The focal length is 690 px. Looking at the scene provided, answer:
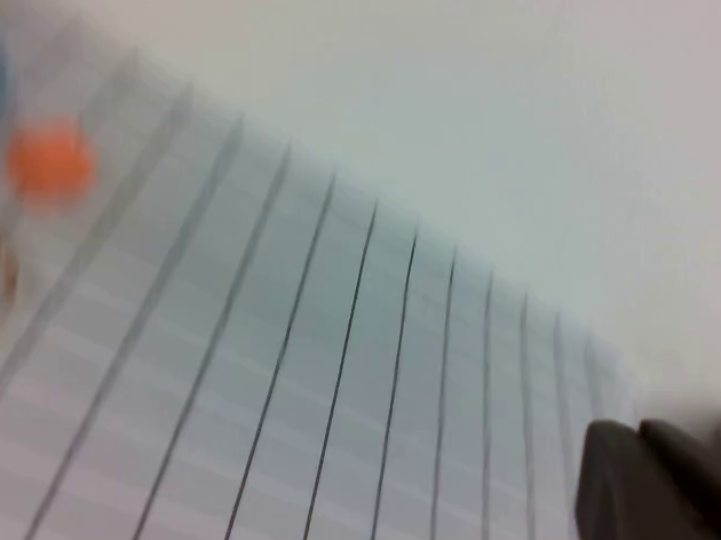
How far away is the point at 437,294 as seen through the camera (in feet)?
2.10

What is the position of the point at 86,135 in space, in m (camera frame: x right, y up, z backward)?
(-0.191, 0.094, -0.485)

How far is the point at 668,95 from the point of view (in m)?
0.54

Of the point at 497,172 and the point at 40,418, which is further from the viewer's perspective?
the point at 497,172

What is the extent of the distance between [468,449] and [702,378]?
14.66 inches

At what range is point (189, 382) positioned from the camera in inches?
16.81

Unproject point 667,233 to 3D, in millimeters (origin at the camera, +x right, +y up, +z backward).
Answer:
(280, 33, -641)

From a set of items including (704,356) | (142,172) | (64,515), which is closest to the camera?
(64,515)

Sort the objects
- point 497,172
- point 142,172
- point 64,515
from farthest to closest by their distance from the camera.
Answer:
point 497,172
point 142,172
point 64,515

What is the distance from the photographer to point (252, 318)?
0.49 metres

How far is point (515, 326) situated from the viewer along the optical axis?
692mm

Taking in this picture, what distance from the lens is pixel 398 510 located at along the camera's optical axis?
47.8 cm

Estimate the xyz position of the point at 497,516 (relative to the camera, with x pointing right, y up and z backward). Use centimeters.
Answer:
(10.6, -19.1, -53.8)

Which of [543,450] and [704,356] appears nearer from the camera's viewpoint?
[543,450]

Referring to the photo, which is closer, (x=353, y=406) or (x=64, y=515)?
(x=64, y=515)

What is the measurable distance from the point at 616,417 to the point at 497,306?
0.18 m

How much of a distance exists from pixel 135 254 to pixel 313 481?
0.19 meters

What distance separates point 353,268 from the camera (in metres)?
0.58

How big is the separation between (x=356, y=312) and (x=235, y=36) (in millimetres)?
238

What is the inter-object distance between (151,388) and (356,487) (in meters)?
0.15

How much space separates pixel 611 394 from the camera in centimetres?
73.9

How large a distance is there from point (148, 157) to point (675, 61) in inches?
15.64

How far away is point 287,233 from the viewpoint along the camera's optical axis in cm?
55.8
